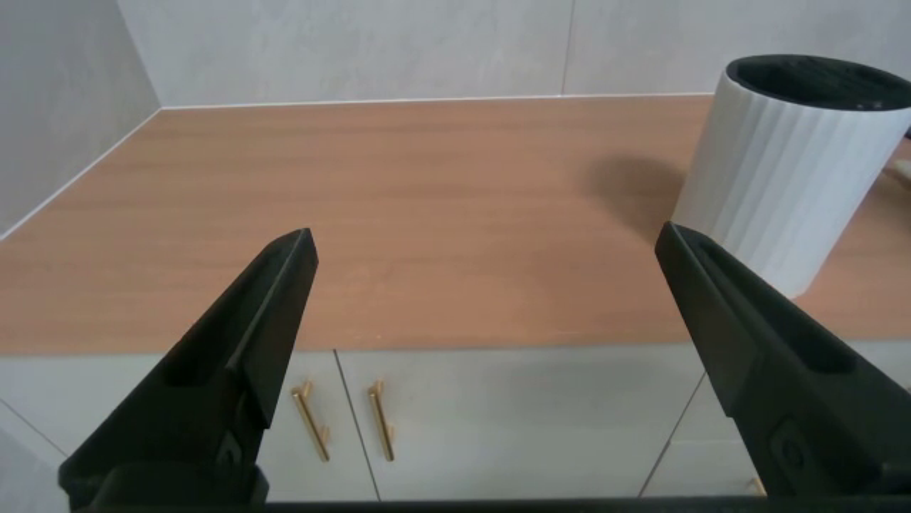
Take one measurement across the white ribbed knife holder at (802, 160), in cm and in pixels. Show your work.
Physical span ≈ 15.0 cm
Edges: (713, 104), (862, 198)
Span in pixels = sqrt((862 - 713)^2 + (198 - 104)^2) = 176 px
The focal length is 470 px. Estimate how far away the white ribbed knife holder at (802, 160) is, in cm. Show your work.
Depth = focal length * physical span / span in pixels = 470 * 15.0 / 176 = 40.1 cm
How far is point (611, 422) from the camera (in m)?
0.576
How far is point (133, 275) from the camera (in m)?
0.519
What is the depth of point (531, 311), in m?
0.459
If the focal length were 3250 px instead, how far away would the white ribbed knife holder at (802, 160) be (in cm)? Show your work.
Depth = focal length * physical span / span in pixels = 3250 * 15.0 / 176 = 277.0 cm
